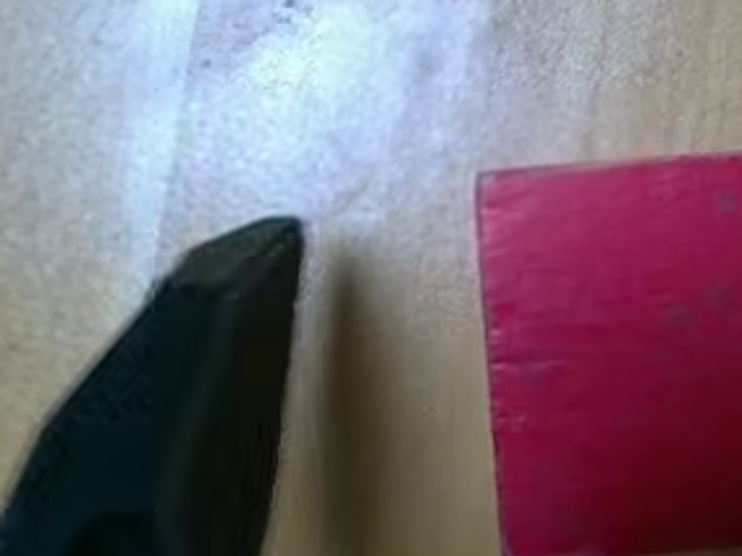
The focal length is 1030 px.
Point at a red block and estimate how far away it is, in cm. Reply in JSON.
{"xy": [680, 350], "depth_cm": 10.0}
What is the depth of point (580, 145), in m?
0.143
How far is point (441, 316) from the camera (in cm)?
14.2
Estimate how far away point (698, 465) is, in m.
0.101
